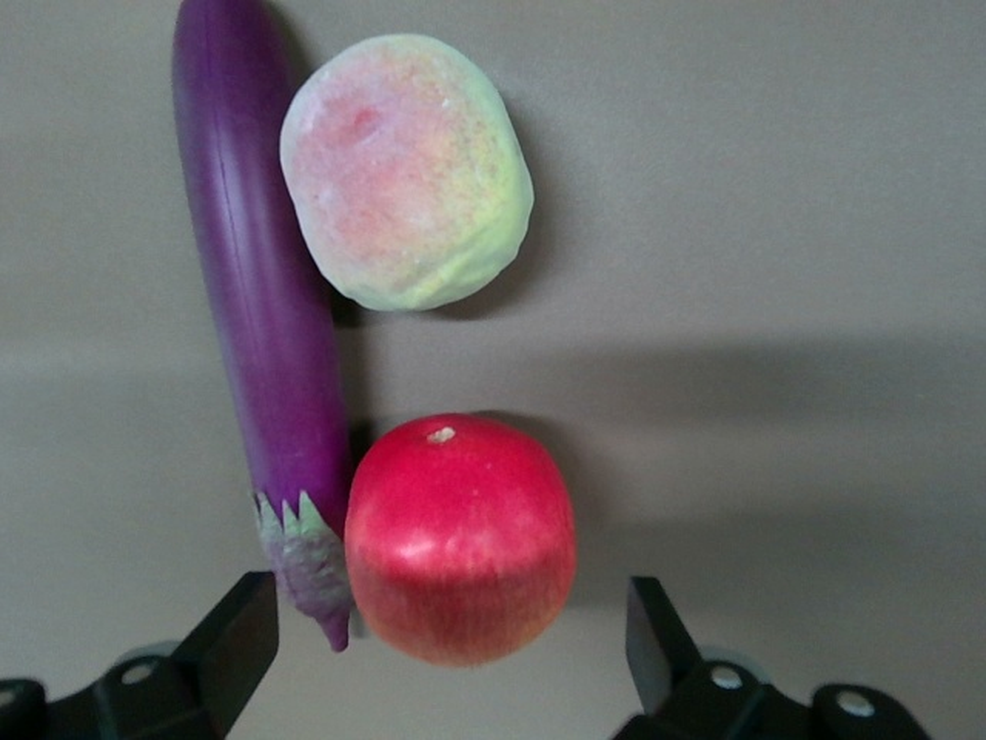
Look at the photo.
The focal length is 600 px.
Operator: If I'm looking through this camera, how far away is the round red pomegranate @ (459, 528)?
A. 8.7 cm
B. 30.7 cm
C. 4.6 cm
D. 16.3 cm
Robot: D. 16.3 cm
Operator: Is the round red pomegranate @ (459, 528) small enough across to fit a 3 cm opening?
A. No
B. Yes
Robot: A. No
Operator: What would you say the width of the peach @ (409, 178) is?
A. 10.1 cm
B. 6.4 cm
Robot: B. 6.4 cm
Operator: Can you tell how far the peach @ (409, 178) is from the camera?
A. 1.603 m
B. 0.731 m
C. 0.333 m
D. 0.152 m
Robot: D. 0.152 m
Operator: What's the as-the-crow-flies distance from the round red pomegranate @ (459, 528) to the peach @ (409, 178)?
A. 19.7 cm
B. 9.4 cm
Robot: B. 9.4 cm
